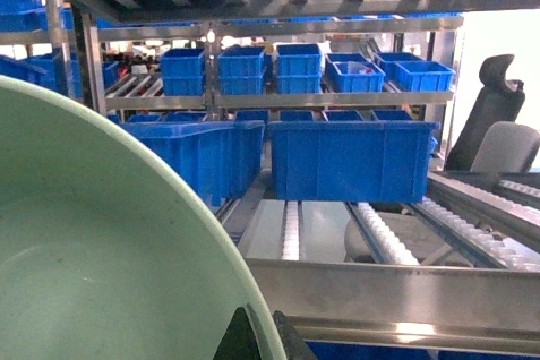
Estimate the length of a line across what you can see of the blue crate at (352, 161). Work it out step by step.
True size ≈ 33.1 cm
Endpoints: (272, 161), (428, 161)
Apparent size = 428 - 272 = 156 px
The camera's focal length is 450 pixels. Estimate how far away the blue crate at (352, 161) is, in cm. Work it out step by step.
Distance = focal length · true size / apparent size = 450 · 33.1 / 156 = 95.5 cm
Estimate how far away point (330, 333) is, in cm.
55.0
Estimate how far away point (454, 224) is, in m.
0.848
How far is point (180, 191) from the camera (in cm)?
6.8
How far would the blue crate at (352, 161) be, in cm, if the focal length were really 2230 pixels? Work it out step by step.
Distance = focal length · true size / apparent size = 2230 · 33.1 / 156 = 473.2 cm
